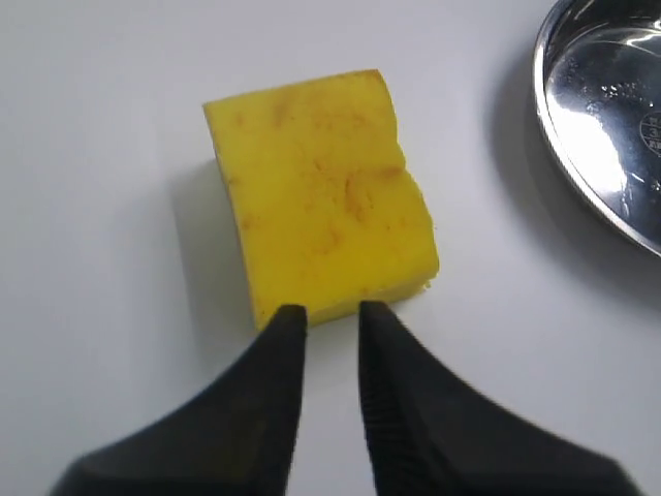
* **3D distance between the spot at <604, 69> and the spot at <566, 269>:** 6.3in
* **lens-to-spot at <38, 144> distance:** 12.5in
* **nearer the camera, the sponge at <321, 197> or the spot at <466, 292>:** The sponge at <321, 197>
